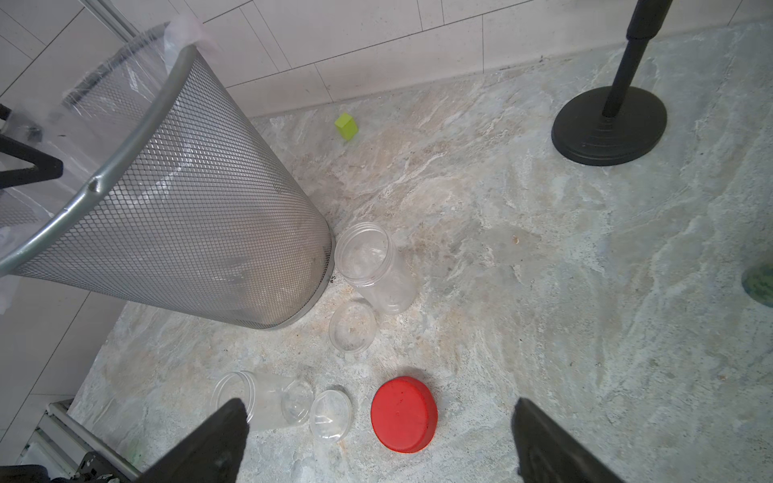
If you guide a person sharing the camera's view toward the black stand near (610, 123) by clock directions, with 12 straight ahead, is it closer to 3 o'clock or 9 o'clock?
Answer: 3 o'clock
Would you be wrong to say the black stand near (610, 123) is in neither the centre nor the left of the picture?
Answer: no
